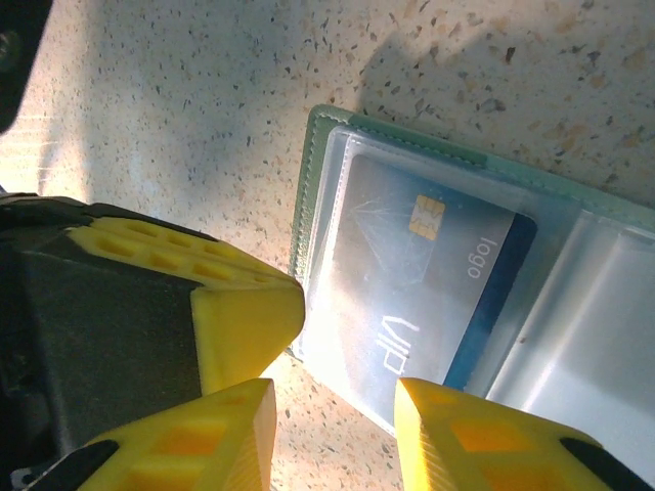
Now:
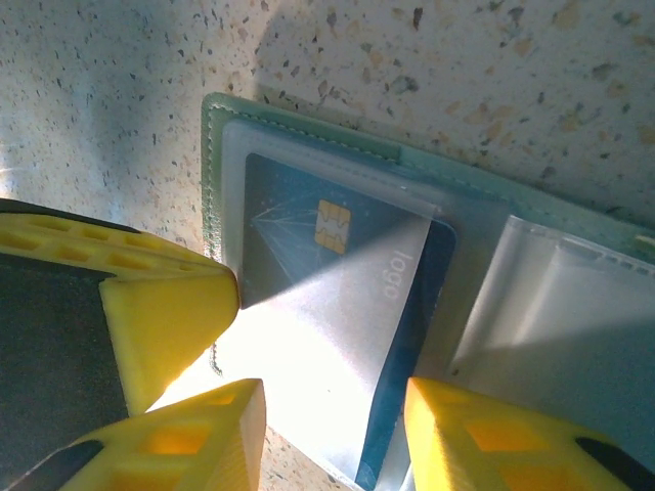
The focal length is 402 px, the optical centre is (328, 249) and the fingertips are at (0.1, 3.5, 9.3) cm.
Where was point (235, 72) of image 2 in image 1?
[339, 88]
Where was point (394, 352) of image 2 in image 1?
[474, 322]
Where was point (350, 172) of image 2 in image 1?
[444, 173]
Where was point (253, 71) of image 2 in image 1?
[355, 88]
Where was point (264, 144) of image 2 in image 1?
[369, 148]
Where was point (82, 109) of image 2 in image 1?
[177, 113]
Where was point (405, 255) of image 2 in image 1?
[490, 241]
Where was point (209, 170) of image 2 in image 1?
[308, 168]
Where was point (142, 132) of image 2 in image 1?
[237, 134]
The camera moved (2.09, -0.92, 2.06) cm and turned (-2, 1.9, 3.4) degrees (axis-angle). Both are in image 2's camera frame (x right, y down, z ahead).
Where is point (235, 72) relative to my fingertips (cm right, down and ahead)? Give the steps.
In image 1: (339, 88)
Lens distortion: small
Corrected for the turn = (339, 88) rotated by (2, -1.9, -3.4) degrees = (316, 72)
Shift in x = 316 - 235 = 81 px
Pixels from centre = 316 - 328 = -12 px
Depth = (focal length × move right - pixels from centre × move ahead) / shift = (402 × 2.09 - (-12) × 2.06) / 81 = (840.18 - (-24.72)) / 81 = 864.9 / 81 = 10.7 cm
Right of the camera = (x - centre x) × depth / focal length = (235 - 328) × 10.7 / 402 = -2.5 cm
Down from the camera = (y - centre y) × depth / focal length = (72 - 249) × 10.7 / 402 = -4.7 cm
From the fingertips = (right, down, depth) - fingertips = (-2.5, -4.7, 10.7) - (0.1, 3.5, 9.3) = (-2.6, -8.2, 1.4) cm
Between the fingers? no
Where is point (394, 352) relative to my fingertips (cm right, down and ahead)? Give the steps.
In image 1: (474, 322)
Lens distortion: small
Corrected for the turn = (474, 322) rotated by (2, -1.9, -3.4) degrees = (462, 299)
Shift in x = 462 - 394 = 68 px
Pixels from centre = 462 - 328 = 134 px
Depth = (focal length × move right - pixels from centre × move ahead) / shift = (402 × 2.09 - 134 × 2.06) / 68 = (840.18 - 276.04) / 68 = 564.14 / 68 = 8.3 cm
Right of the camera = (x - centre x) × depth / focal length = (394 - 328) × 8.3 / 402 = 1.4 cm
Down from the camera = (y - centre y) × depth / focal length = (352 - 249) × 8.3 / 402 = 2.1 cm
From the fingertips = (right, down, depth) - fingertips = (1.4, 2.1, 8.3) - (0.1, 3.5, 9.3) = (1.3, -1.4, -1.0) cm
Between the fingers? maybe
